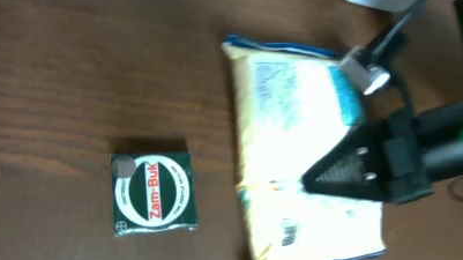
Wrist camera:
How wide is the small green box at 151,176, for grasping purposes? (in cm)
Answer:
6.0
